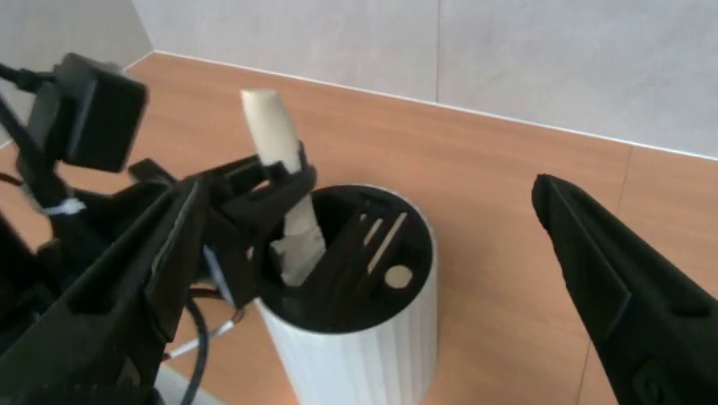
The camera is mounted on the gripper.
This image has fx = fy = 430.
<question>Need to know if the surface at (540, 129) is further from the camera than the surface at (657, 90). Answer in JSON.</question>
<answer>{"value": true}</answer>
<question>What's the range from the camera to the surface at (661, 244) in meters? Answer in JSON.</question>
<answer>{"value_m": 0.561}</answer>
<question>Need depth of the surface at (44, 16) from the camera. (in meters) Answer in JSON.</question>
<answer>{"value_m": 0.872}</answer>
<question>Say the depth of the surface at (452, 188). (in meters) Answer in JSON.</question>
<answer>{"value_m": 0.667}</answer>
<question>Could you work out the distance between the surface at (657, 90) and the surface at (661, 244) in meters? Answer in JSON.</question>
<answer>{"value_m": 0.220}</answer>
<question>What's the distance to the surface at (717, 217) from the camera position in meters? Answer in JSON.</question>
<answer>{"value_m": 0.583}</answer>
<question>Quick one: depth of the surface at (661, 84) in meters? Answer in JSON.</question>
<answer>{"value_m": 0.609}</answer>
